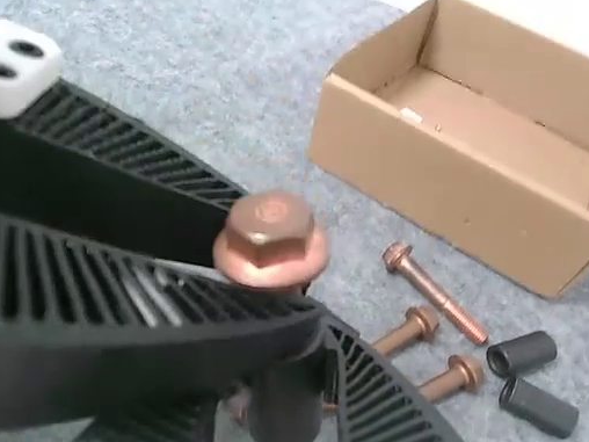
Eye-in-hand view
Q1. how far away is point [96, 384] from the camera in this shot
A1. 73 mm.

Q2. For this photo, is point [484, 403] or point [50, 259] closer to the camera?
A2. Point [50, 259].

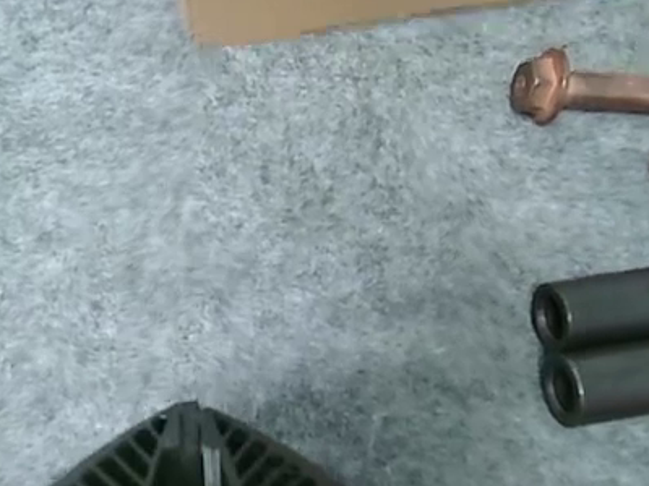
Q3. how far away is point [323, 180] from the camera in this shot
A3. 209 mm.

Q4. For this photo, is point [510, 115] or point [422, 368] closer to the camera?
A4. Point [422, 368].

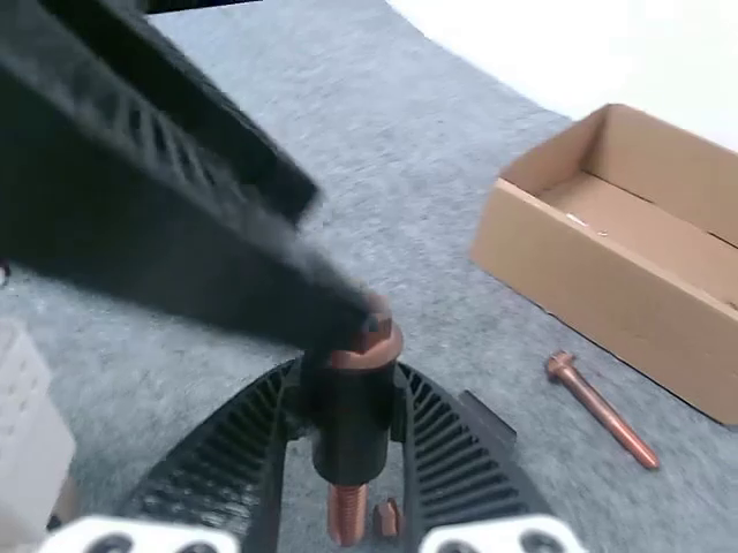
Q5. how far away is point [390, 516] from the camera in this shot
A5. 227 mm.

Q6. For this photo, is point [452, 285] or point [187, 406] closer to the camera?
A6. Point [187, 406].

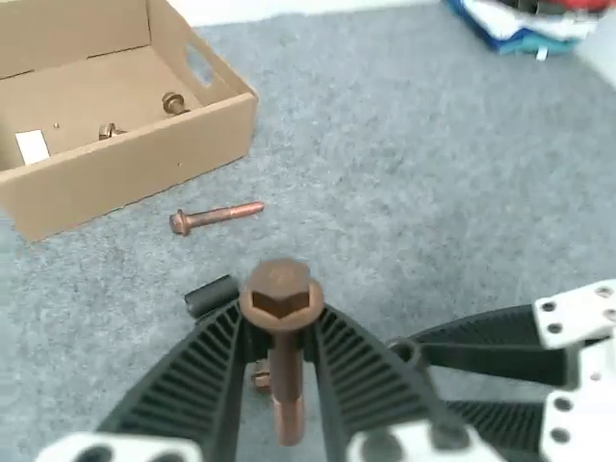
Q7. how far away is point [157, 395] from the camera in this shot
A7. 90 mm.

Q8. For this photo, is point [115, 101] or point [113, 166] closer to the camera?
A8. Point [113, 166].

